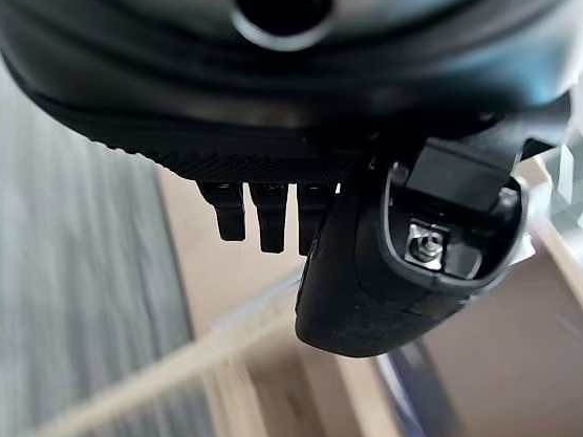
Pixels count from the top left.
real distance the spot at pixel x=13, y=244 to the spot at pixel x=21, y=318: 16.5cm
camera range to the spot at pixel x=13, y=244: 68.3cm
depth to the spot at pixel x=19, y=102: 89.4cm
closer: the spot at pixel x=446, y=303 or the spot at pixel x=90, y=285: The spot at pixel x=446, y=303
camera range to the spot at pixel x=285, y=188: 12.5cm
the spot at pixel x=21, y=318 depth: 61.7cm
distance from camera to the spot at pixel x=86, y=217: 83.3cm
